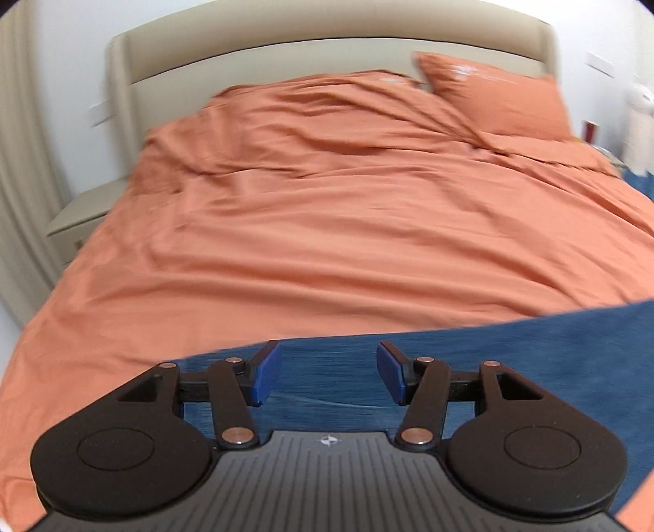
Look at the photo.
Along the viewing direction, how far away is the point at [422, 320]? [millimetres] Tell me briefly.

Roughly 353 millimetres.

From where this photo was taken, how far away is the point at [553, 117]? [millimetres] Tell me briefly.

Looks like 828 millimetres.

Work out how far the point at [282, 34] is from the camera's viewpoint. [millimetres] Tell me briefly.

Depth: 832 millimetres.

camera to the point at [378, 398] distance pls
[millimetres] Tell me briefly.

It's roughly 253 millimetres from the lens.

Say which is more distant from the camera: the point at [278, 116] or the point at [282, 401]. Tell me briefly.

The point at [278, 116], it's more distant.

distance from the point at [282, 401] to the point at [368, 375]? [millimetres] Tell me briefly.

~82 millimetres

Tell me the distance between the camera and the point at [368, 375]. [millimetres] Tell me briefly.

It's roughly 271 millimetres from the lens.

